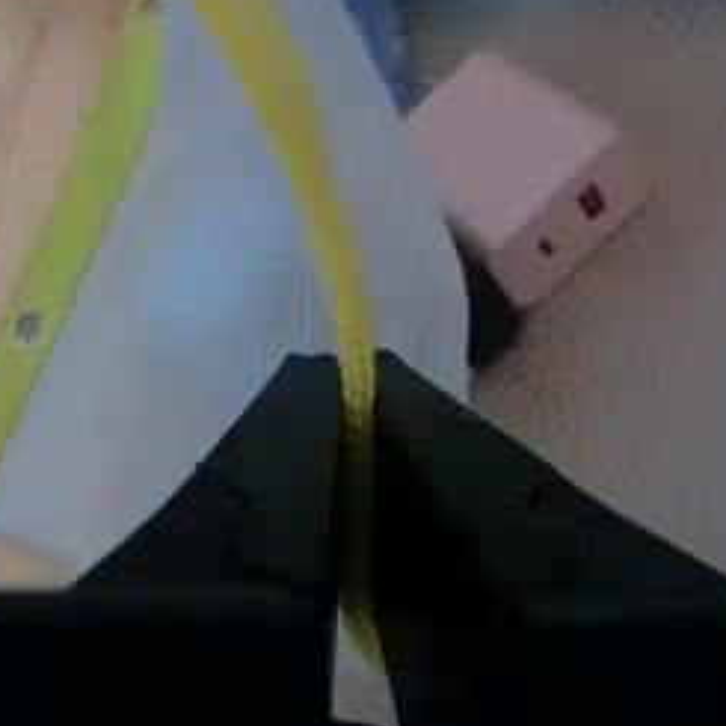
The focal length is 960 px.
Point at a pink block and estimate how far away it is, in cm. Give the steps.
Location: (525, 167)
Edge pixels: (444, 81), (598, 250)
Apparent size = √((598 − 444)² + (250 − 81)²) = 229 px
True size ≈ 5.2 cm
Depth = focal length × true size / apparent size = 960 × 5.2 / 229 = 21.8 cm
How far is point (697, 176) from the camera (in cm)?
21.1
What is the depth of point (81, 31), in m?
0.366
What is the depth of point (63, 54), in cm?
36.4
